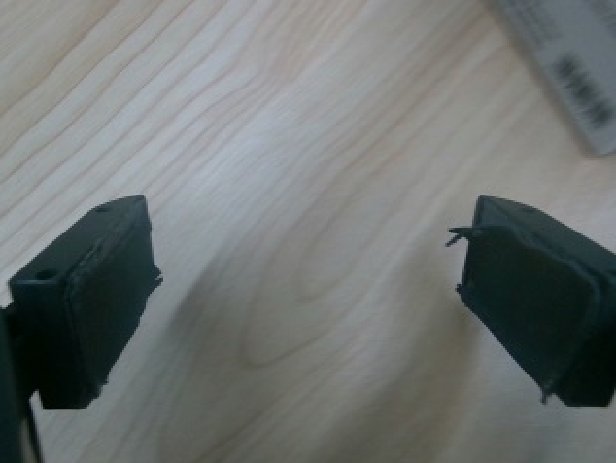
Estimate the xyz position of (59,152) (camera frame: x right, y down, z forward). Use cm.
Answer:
(-7.6, -2.4, 12.3)

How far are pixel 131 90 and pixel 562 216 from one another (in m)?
0.131

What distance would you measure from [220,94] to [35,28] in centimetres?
7.4

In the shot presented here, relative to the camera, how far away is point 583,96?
0.403 feet

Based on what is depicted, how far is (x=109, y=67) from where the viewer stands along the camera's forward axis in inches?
5.29

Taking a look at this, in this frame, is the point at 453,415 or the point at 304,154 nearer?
the point at 453,415

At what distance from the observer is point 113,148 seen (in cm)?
12.4

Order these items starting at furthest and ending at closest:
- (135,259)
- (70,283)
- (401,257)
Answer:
(401,257)
(135,259)
(70,283)

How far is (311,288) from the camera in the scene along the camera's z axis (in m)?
0.109

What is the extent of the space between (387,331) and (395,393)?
1.4cm

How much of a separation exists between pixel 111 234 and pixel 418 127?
89mm

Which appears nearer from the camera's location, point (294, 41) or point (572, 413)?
point (572, 413)

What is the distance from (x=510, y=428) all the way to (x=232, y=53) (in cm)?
13.0

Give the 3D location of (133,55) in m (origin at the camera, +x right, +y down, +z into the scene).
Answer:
(-0.058, -0.058, 0.136)

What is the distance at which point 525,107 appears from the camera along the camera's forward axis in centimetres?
12.7

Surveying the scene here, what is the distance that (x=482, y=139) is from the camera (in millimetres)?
124

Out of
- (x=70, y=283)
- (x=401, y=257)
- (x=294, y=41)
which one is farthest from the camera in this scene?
(x=294, y=41)

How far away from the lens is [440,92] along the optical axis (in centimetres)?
12.9

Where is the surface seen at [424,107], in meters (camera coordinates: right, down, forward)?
(0.034, -0.037, 0.128)

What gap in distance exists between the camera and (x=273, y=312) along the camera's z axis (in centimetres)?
10.7

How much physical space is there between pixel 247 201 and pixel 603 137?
100 millimetres

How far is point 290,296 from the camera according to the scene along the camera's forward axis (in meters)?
0.109
